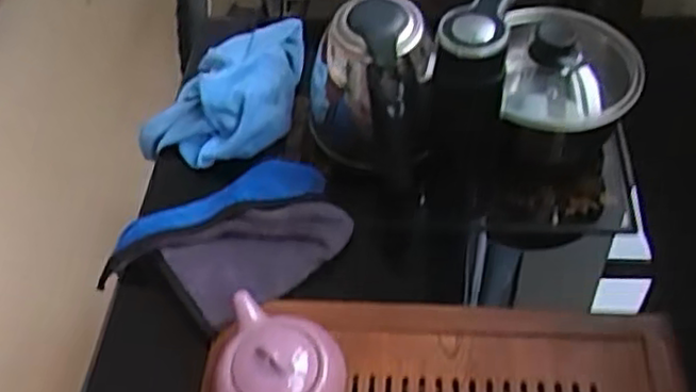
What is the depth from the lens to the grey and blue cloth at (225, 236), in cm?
69.5
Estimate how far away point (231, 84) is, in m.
0.77
